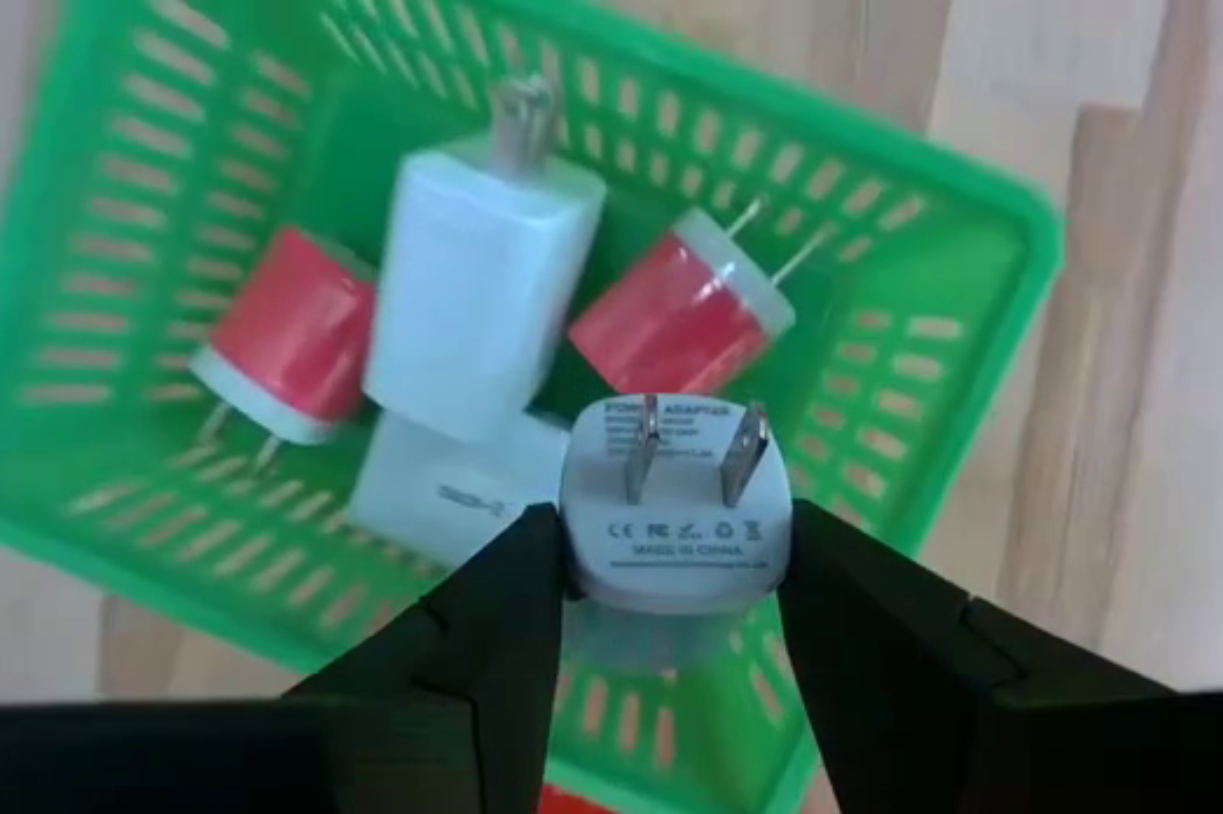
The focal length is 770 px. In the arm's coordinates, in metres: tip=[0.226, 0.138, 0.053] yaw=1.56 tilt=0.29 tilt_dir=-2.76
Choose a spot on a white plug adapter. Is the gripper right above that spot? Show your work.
White plug adapter: pixel (679, 501)
Going straight down, the gripper lands at: (690, 545)
Error right in the picture ≈ -0.001 m
Error up in the picture ≈ 0.010 m
Picture right, in the arm's axes = (cos(yaw), sin(yaw)) = (cos(1.56), sin(1.56)) = (0.011, 1.000)
Picture up, in the arm's axes = (-sin(yaw), cos(yaw)) = (-1.000, 0.011)
Move = error right · picture right + error up · picture up = -0.001 · (0.011, 1.000) + 0.010 · (-1.000, 0.011) = (-0.010, -0.001) m
New position = tip + move = (0.226, 0.138) + (-0.010, -0.001) = (0.216, 0.137) m
Length of the move = √((-0.010)² + (-0.001)²) = 0.010 m
Lined up (within 0.02 m)? 0.010 < 0.02, so yes
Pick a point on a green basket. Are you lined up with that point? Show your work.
Green basket: pixel (127, 211)
Going straight down, the gripper lands at: (690, 545)
Error right in the picture ≈ -0.106 m
Error up in the picture ≈ 0.053 m
Picture right, in the arm's axes = (cos(yaw), sin(yaw)) = (cos(1.56), sin(1.56)) = (0.011, 1.000)
Picture up, in the arm's axes = (-sin(yaw), cos(yaw)) = (-1.000, 0.011)
Move = error right · picture right + error up · picture up = -0.106 · (0.011, 1.000) + 0.053 · (-1.000, 0.011) = (-0.054, -0.105) m
New position = tip + move = (0.226, 0.138) + (-0.054, -0.105) = (0.172, 0.033) m
Length of the move = √((-0.054)² + (-0.105)²) = 0.118 m
Lined up (within 0.02 m)? 0.118 ≥ 0.02, so no
